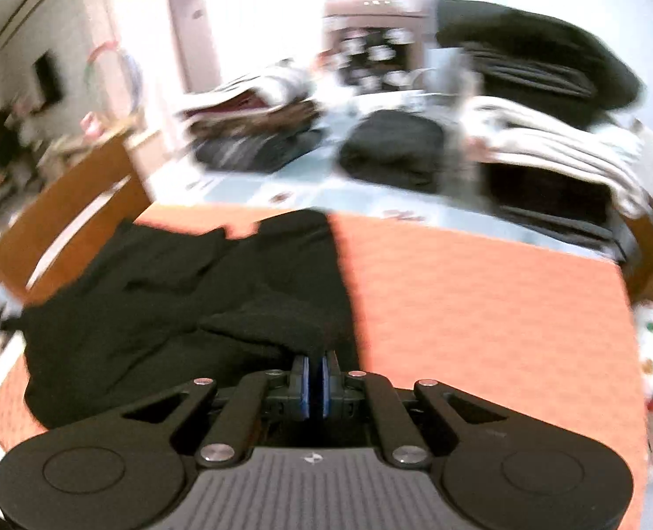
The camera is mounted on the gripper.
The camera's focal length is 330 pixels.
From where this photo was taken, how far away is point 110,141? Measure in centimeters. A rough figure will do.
57 centimetres
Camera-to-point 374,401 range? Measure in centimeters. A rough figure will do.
8 centimetres
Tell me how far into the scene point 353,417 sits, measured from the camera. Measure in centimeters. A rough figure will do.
9 centimetres
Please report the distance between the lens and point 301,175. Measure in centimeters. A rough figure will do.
57 centimetres
